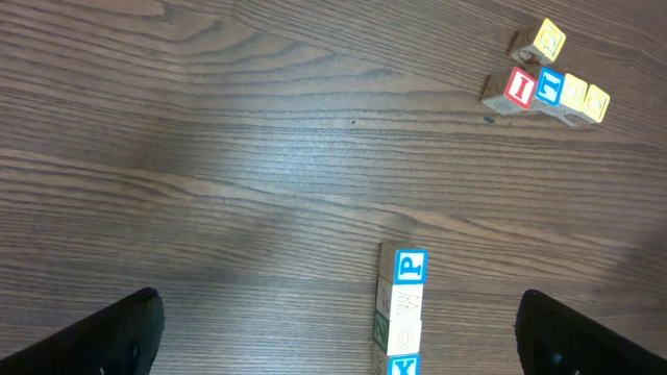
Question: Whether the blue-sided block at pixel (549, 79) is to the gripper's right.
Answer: Yes

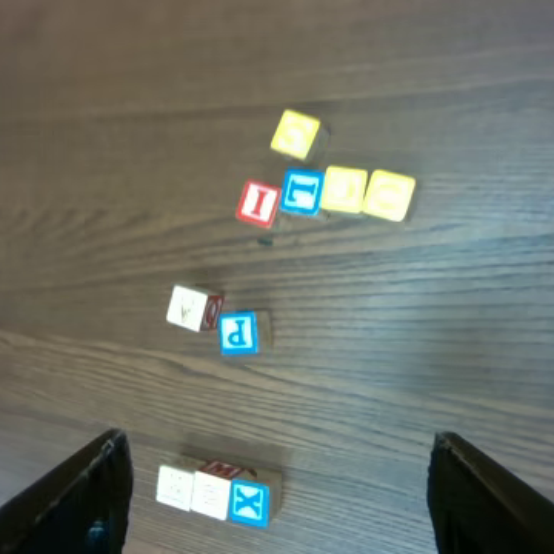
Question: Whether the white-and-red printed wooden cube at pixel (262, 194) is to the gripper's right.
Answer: No

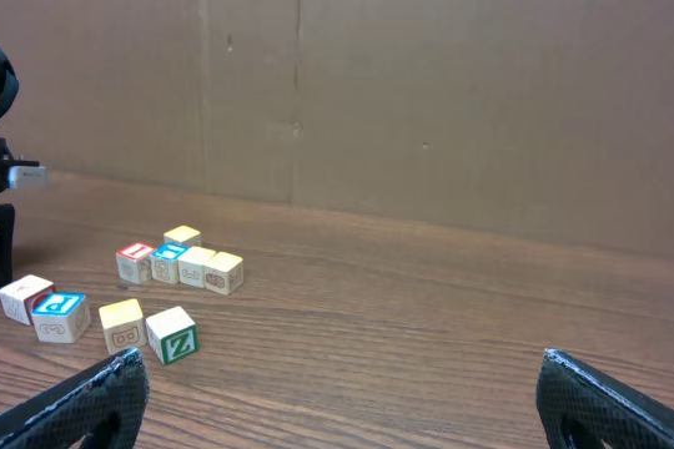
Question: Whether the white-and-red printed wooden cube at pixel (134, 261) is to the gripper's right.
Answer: No

